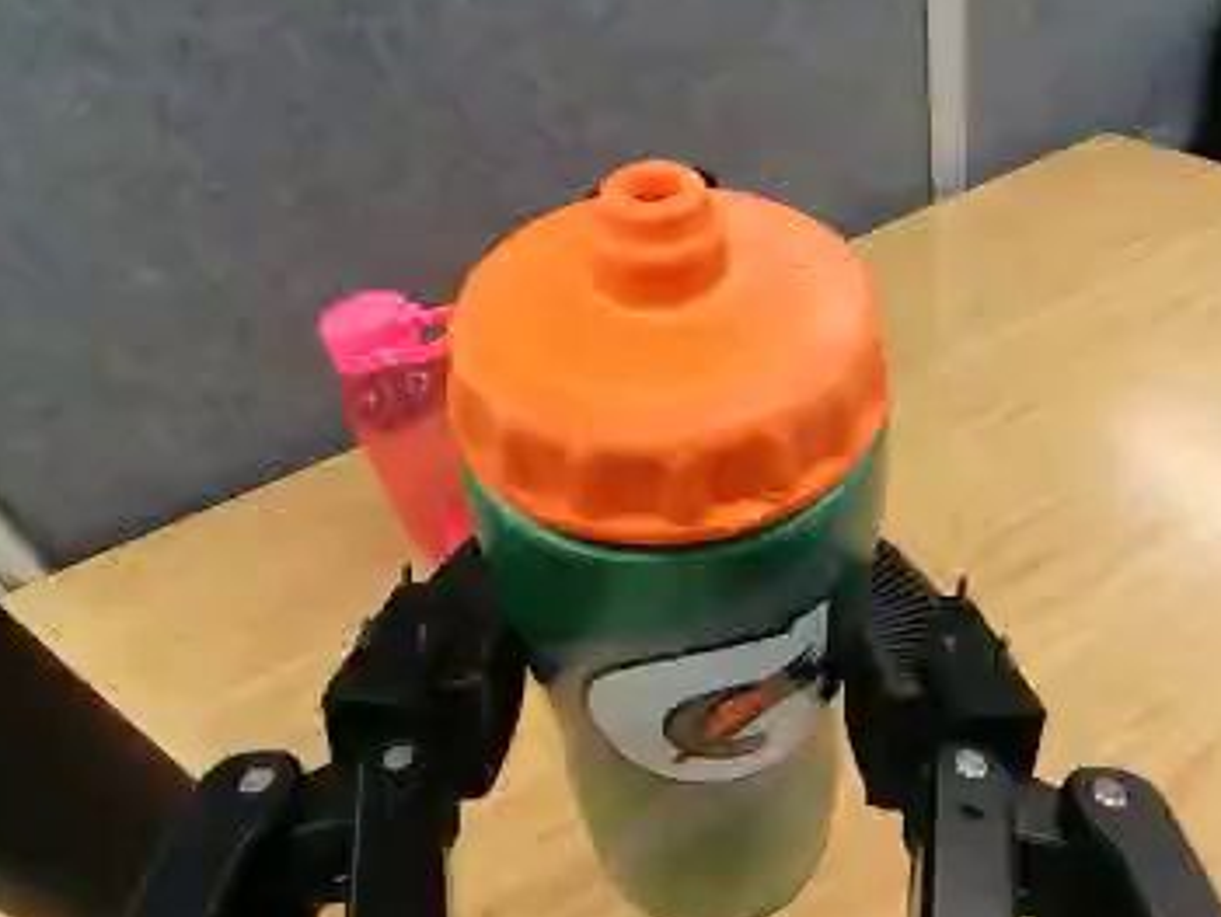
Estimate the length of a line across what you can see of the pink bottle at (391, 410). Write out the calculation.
Physical span ≈ 14.4 cm
Edge pixels: (380, 290), (403, 523)
Apparent span = √((403 − 380)² + (523 − 290)²) = 234 px
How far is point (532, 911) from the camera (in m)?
0.343
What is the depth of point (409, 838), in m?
0.111
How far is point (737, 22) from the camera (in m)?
0.656
